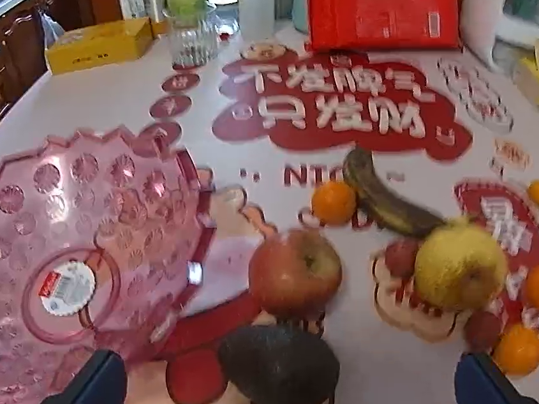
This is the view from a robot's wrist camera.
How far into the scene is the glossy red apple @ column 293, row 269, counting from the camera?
25.6 centimetres
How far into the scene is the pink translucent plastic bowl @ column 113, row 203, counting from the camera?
33.4 centimetres
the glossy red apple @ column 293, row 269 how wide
6.4 centimetres
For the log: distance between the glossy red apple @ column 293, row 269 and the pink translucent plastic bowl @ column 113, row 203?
18.9 centimetres
